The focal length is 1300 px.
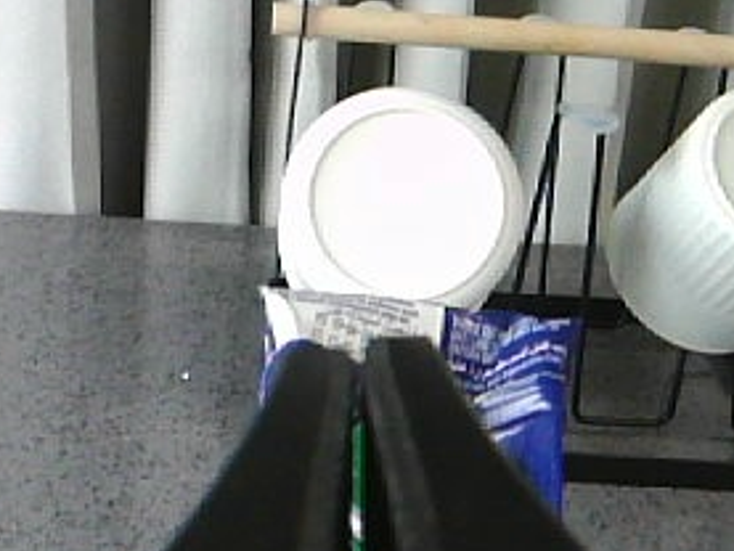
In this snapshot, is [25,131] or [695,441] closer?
[695,441]

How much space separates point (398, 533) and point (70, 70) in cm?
60.6

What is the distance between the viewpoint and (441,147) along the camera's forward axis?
45.1cm

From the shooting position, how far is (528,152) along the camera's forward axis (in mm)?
673

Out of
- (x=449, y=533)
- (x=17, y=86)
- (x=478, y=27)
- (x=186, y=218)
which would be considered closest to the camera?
(x=449, y=533)

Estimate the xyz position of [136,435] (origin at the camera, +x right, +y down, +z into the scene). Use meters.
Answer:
(-0.094, 0.064, 0.549)

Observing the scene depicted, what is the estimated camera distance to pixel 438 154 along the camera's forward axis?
0.450m

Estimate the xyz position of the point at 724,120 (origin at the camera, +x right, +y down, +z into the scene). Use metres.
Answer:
(0.130, -0.056, 0.471)

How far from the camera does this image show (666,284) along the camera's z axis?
510 mm

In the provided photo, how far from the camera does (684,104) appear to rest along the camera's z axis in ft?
1.990

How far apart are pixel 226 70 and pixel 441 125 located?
23.7 centimetres

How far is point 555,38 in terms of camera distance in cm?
50.5

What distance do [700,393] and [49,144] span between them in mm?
348

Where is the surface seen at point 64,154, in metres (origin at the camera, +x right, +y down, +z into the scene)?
(-0.158, -0.063, 0.683)

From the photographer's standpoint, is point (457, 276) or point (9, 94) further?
point (9, 94)

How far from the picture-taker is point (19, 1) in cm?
64.2

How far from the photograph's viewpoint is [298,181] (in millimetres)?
452

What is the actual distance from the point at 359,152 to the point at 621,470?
0.184 metres

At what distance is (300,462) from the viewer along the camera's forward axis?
0.305ft

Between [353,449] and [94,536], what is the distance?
419 mm

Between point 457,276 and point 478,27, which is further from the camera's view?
point 478,27

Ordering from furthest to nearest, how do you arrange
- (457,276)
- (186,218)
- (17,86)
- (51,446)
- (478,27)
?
(186,218)
(17,86)
(51,446)
(478,27)
(457,276)
